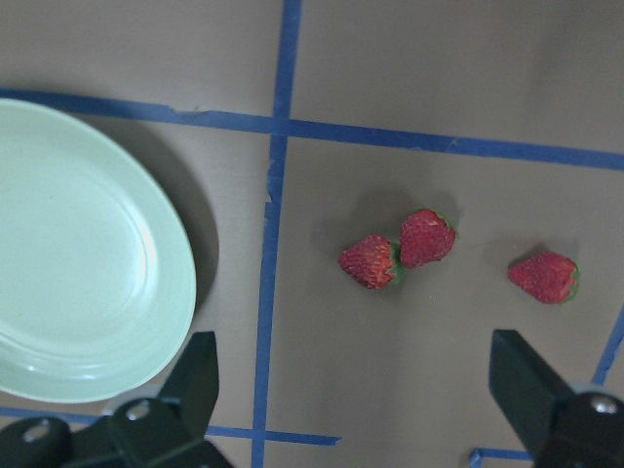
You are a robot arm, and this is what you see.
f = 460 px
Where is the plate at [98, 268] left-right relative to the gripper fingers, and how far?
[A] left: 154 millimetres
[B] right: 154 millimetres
A

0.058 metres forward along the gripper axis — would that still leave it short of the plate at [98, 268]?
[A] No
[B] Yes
B

